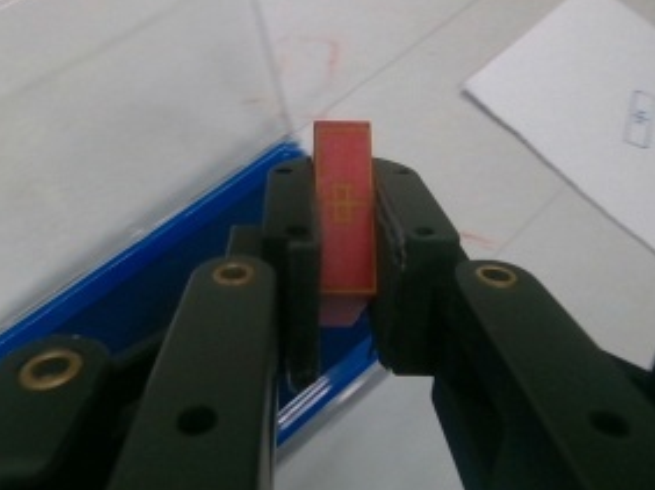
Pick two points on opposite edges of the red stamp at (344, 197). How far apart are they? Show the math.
Actual size: about 4.4 cm
Edge pixels: (344, 121), (344, 323)
Apparent size = 323 - 121 = 202 px
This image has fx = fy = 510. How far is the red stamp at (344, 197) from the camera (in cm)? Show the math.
Distance = focal length * actual size / apparent size = 510 * 4.4 / 202 = 11.1 cm
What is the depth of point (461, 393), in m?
0.080
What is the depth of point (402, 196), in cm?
9.9
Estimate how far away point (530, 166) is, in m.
0.211
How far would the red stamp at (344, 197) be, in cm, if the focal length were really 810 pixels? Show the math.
Distance = focal length * actual size / apparent size = 810 * 4.4 / 202 = 17.6 cm
